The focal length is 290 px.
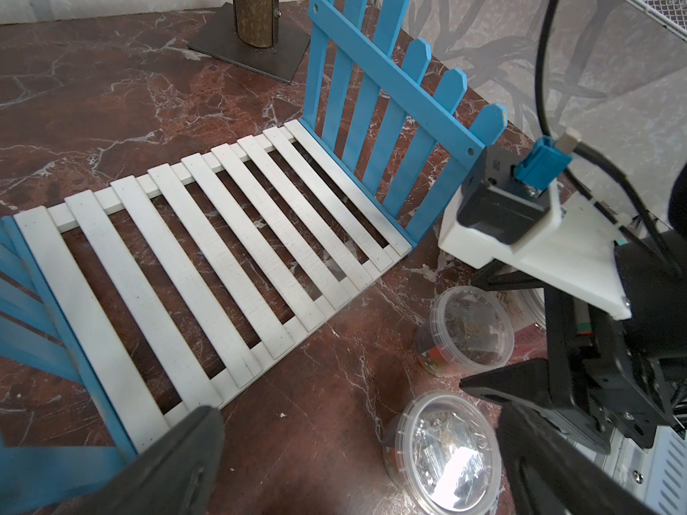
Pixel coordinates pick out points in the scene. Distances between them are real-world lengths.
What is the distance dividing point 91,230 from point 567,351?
33.9 cm

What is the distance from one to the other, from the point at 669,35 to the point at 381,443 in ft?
2.112

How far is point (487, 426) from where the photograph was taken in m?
0.195

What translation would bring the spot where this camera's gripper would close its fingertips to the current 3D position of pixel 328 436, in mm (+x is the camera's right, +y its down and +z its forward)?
(-17, 82, 134)

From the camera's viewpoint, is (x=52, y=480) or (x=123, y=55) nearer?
(x=52, y=480)

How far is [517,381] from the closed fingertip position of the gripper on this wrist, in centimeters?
11.0

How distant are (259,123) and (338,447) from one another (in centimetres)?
35.0

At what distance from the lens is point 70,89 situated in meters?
0.335

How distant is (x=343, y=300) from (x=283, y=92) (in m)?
0.313

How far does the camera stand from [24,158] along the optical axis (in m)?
0.285

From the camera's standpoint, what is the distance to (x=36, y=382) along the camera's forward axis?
8.23 inches

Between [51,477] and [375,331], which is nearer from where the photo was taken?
[51,477]

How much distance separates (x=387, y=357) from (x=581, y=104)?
1.870 ft

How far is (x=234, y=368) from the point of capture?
221mm

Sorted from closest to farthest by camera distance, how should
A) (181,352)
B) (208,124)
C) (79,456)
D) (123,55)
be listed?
(79,456), (181,352), (208,124), (123,55)

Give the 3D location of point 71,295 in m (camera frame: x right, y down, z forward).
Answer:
(-0.196, 0.026, 0.221)

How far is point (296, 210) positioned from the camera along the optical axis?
11.87 inches

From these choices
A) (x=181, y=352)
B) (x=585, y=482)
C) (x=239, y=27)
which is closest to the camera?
(x=585, y=482)

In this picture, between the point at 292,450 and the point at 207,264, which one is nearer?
the point at 292,450

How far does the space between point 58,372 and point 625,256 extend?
322 millimetres

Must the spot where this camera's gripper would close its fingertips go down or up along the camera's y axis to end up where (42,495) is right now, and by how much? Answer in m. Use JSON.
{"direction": "down", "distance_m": 0.029}

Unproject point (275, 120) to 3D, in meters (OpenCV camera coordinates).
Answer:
(-0.089, -0.170, 0.387)

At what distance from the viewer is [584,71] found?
18.74 inches

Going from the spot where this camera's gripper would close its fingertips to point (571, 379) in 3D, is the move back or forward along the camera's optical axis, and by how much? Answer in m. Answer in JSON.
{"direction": "forward", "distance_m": 0.035}

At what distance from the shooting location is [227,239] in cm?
28.1

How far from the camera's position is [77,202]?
0.255 metres

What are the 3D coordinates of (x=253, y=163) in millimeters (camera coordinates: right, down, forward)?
(-100, -100, 333)
